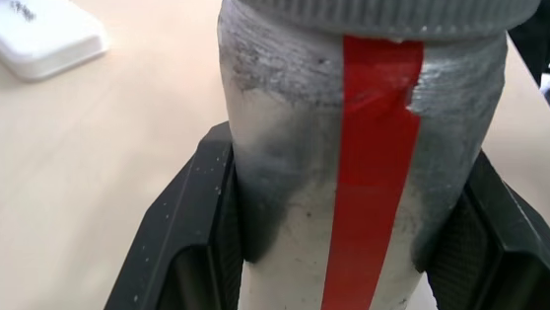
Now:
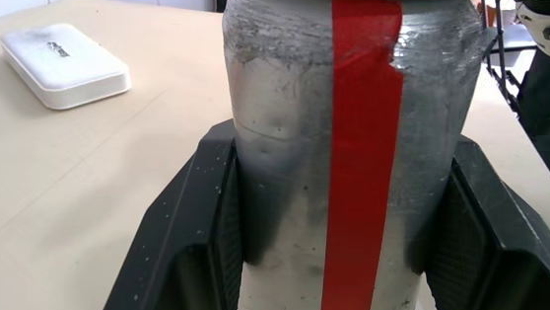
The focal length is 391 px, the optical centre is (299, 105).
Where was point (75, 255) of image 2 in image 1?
[69, 238]
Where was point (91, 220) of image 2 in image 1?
[81, 200]
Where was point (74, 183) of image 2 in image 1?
[59, 160]
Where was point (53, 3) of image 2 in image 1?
out of view
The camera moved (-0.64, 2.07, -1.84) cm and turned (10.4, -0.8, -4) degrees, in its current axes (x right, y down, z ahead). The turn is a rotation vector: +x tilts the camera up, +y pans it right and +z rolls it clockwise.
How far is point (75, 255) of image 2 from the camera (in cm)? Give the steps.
Same point in image 1: (69, 238)
Lens distortion: small
With the camera's turn undone = (69, 238) rotated by (-10.4, 0.8, 4) degrees = (47, 304)
Shift in y = 304 - 255 = 49 px
Pixels from centre = 304 - 105 = 199 px
Depth = (focal length * move down - pixels from centre * move ahead) / shift = (391 * 2.07 - 199 * (-1.84)) / 49 = (809.37 - (-366.16)) / 49 = 1175.53 / 49 = 24.0 cm
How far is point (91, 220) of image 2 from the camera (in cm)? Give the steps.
Same point in image 1: (81, 200)
Lens distortion: small
With the camera's turn undone = (81, 200) rotated by (-10.4, 0.8, 4) degrees = (66, 262)
Shift in y = 262 - 220 = 42 px
Pixels from centre = 262 - 105 = 157 px
Depth = (focal length * move down - pixels from centre * move ahead) / shift = (391 * 2.07 - 157 * (-1.84)) / 42 = (809.37 - (-288.88)) / 42 = 1098.25 / 42 = 26.1 cm
